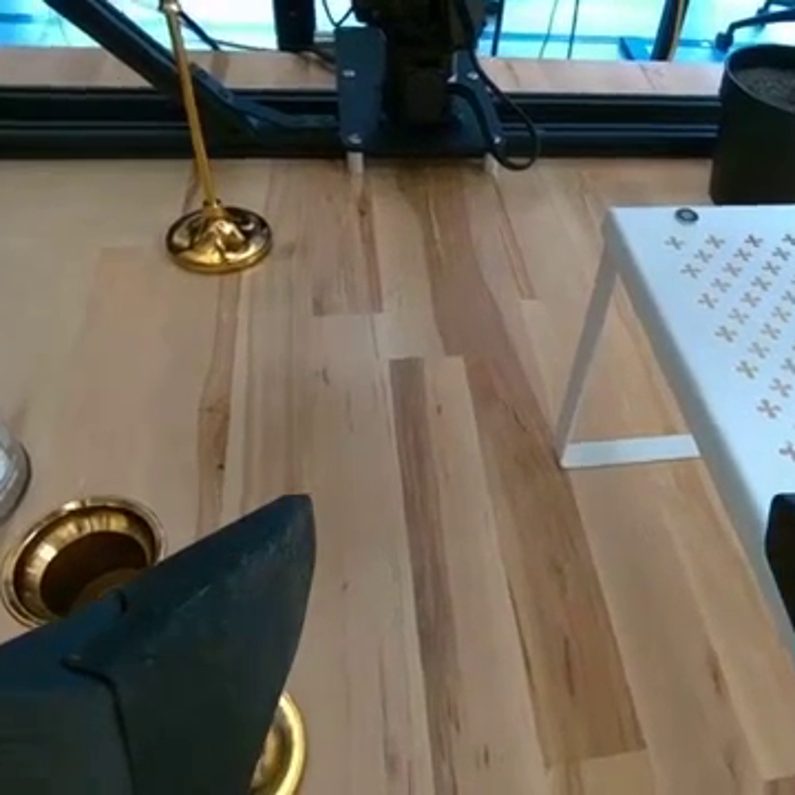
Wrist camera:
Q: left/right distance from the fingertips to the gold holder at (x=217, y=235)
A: 18.8 centimeters left
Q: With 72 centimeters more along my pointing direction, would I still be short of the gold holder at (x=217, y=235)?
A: no
